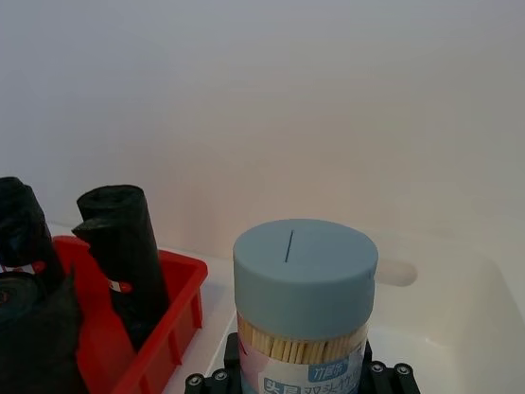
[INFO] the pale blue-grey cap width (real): 4.2 centimetres.
